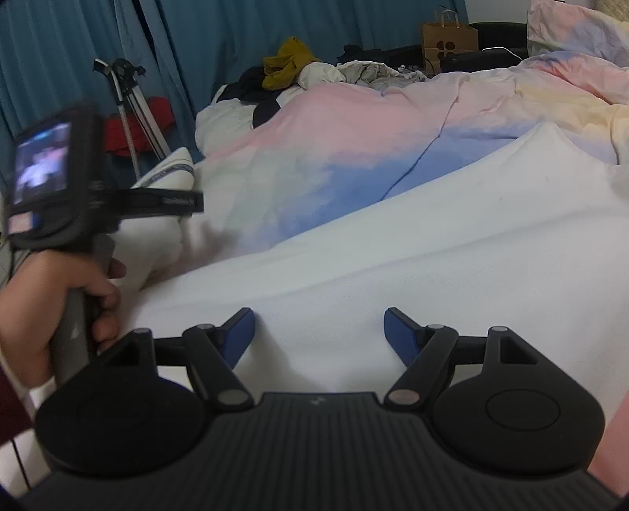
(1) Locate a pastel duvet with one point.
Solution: (354, 130)
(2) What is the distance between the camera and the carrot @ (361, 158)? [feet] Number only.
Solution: not visible
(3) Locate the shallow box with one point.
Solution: shallow box not visible
